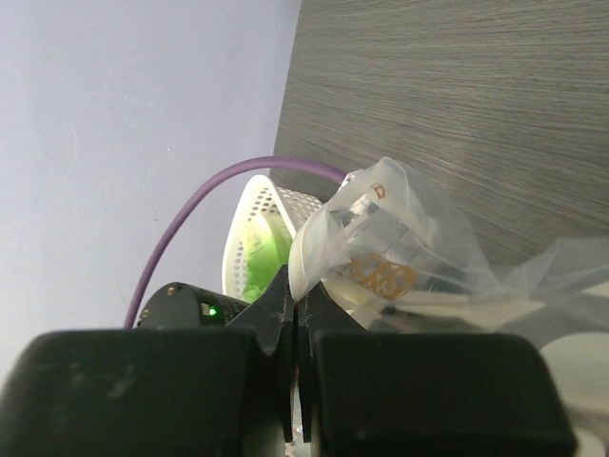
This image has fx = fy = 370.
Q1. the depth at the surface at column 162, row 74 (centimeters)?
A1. ~57.4 centimeters

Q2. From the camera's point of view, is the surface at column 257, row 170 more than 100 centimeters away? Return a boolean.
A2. False

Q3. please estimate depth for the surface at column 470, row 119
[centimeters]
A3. ~30.1 centimeters

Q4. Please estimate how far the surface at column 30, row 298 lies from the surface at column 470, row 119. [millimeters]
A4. ~718 millimeters

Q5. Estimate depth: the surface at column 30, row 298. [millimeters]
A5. ~630 millimeters

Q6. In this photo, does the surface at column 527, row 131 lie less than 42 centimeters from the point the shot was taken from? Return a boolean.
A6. True

